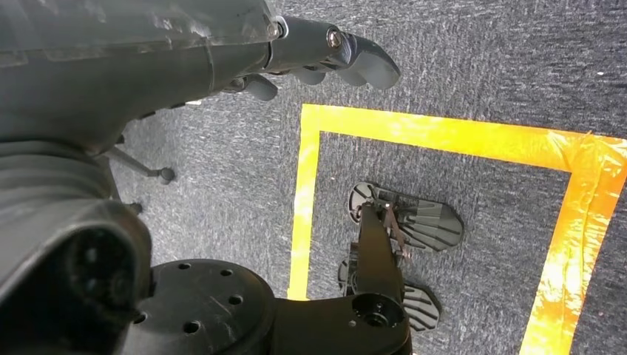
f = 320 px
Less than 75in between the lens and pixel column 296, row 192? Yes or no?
Yes.
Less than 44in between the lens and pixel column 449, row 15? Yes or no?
Yes.
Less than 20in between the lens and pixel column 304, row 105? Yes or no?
No.
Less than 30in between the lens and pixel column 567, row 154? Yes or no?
Yes.
